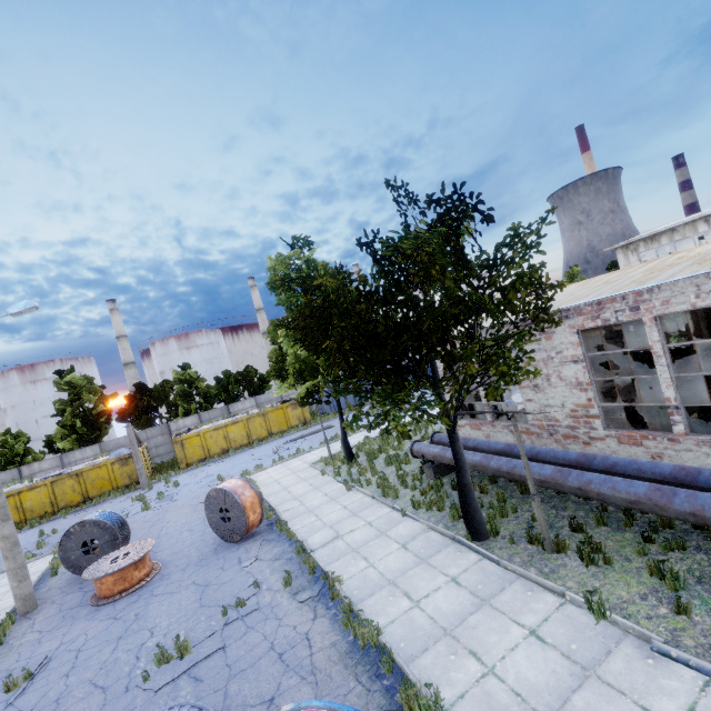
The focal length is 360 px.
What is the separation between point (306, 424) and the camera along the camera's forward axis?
1307 inches

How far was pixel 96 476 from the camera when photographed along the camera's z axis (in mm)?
26641

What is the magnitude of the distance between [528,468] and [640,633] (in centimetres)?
300

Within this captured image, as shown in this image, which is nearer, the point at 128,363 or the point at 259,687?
the point at 259,687

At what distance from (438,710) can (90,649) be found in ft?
29.6

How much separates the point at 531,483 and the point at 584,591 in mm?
2003

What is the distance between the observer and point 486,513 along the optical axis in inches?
372

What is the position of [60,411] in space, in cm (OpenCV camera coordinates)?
(-2748, 523, 3312)

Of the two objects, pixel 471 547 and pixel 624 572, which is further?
pixel 471 547

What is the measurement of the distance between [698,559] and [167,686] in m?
10.5

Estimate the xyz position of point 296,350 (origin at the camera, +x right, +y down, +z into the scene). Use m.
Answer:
(-3.06, -0.26, 18.30)

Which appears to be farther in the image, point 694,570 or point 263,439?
point 263,439

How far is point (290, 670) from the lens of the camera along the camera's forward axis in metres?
6.63

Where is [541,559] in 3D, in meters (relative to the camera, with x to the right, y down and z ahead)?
(4.03, 4.41, 7.69)

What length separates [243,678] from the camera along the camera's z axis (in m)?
6.75

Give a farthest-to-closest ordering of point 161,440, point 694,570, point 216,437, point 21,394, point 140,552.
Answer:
point 21,394 → point 161,440 → point 216,437 → point 140,552 → point 694,570

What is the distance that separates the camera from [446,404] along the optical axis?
7.10 metres

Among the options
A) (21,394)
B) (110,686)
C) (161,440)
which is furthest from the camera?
(21,394)

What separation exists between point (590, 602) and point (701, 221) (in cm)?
2952

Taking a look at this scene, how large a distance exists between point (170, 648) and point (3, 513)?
27.5 ft

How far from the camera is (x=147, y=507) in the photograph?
19922 millimetres

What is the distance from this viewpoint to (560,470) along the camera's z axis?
866 cm

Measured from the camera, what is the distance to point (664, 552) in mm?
6945
